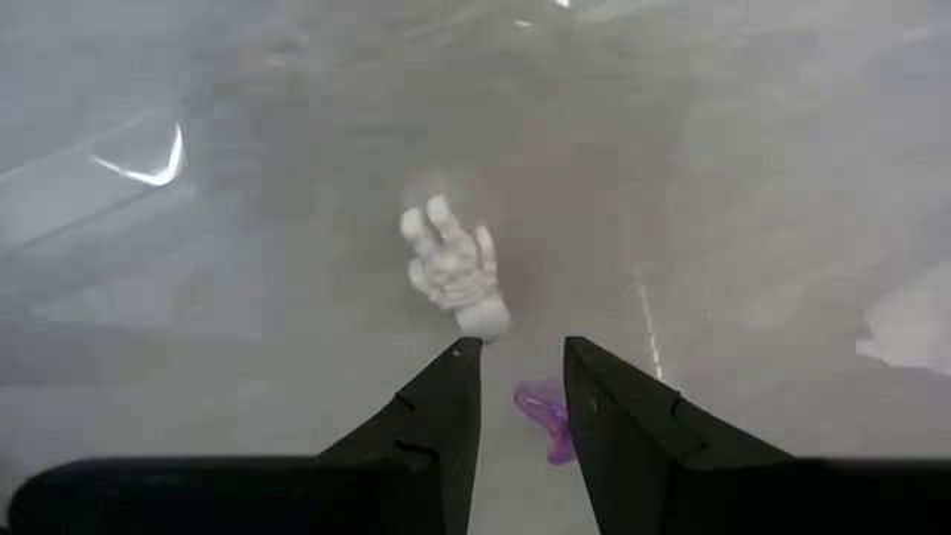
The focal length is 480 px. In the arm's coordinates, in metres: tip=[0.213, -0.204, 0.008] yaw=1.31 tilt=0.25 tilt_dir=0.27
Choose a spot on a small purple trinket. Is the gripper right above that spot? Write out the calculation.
Small purple trinket: pixel (547, 419)
Going straight down, the gripper lands at: (512, 318)
Gap right in the picture ≈ 0.011 m
Gap up in the picture ≈ -0.038 m
Picture right, in the arm's axes = (cos(yaw), sin(yaw)) = (cos(1.31), sin(1.31)) = (0.258, 0.966)
Picture up, in the arm's axes = (-sin(yaw), cos(yaw)) = (-0.966, 0.258)
Move = gap right × picture right + gap up × picture up = 0.011 × (0.258, 0.966) + (-0.038) × (-0.966, 0.258) = (0.040, 0.001) m
Goal = tip + move = (0.213, -0.204) + (0.040, 0.001) = (0.253, -0.203) m
Distance to move = √(0.040² + 0.001²) = 0.040 m
Lined up (within 0.02 m)? 0.040 ≥ 0.02, so no
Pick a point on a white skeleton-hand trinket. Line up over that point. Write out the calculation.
White skeleton-hand trinket: pixel (452, 272)
Going straight down, the gripper lands at: (512, 318)
Gap right in the picture ≈ -0.016 m
Gap up in the picture ≈ 0.021 m
Picture right, in the arm's axes = (cos(yaw), sin(yaw)) = (cos(1.31), sin(1.31)) = (0.258, 0.966)
Picture up, in the arm's axes = (-sin(yaw), cos(yaw)) = (-0.966, 0.258)
Move = gap right × picture right + gap up × picture up = -0.016 × (0.258, 0.966) + 0.021 × (-0.966, 0.258) = (-0.024, -0.010) m
Goal = tip + move = (0.213, -0.204) + (-0.024, -0.010) = (0.189, -0.214) m
Distance to move = √((-0.024)² + (-0.010)²) = 0.026 m
Lined up before moving (within 0.02 m)? 0.026 ≥ 0.02, so no
